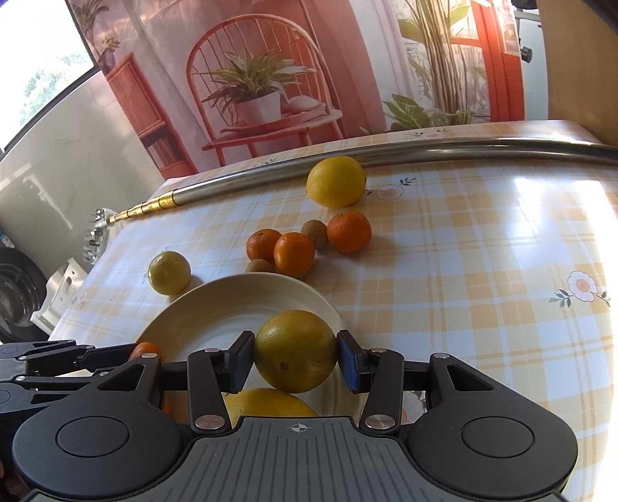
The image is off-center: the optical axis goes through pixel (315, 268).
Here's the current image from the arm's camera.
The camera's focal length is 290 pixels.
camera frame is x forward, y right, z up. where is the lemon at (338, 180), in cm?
(26.8, 4.1, 8.6)
